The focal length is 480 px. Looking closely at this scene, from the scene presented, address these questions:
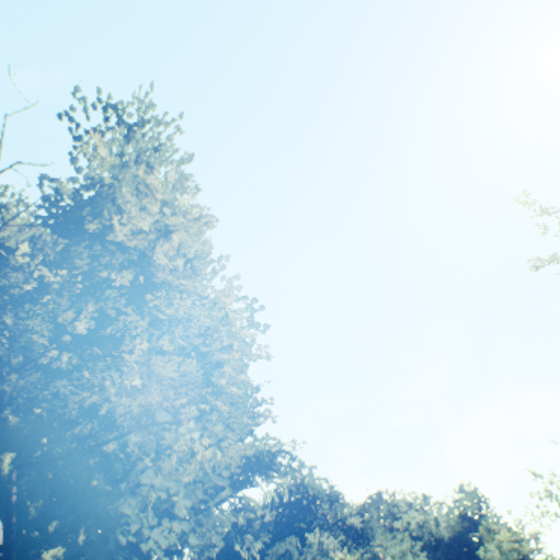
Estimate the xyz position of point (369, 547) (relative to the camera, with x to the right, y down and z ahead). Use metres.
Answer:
(10.84, 33.60, 57.96)

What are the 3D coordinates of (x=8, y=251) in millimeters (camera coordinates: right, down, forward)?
(-12060, -1144, 20647)

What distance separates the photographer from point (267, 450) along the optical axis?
136ft

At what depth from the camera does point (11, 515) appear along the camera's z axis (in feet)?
40.0

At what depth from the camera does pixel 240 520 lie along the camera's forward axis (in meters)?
40.6

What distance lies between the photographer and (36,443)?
1562 cm

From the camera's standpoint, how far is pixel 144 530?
59.6 feet

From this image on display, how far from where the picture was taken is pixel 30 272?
13.3 metres

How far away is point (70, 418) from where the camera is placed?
13270 mm

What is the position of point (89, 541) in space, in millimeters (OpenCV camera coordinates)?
(-7922, 10862, 18398)

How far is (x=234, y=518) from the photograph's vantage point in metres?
40.8

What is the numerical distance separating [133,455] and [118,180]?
12120 mm

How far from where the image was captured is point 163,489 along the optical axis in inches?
655
